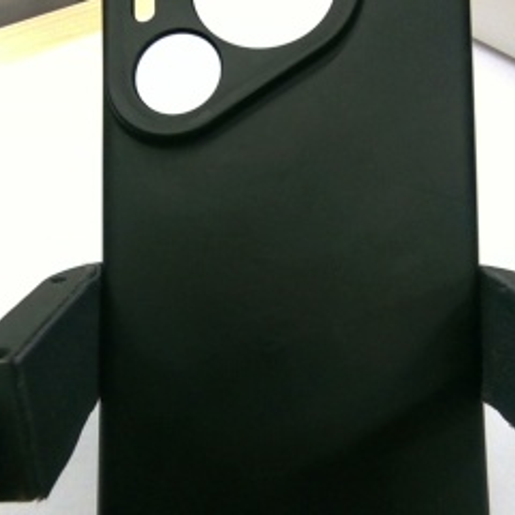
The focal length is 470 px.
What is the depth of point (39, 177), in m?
0.254
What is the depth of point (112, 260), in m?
0.089
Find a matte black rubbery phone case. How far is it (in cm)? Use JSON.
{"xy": [290, 340], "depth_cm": 8.6}
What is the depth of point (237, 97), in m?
0.085
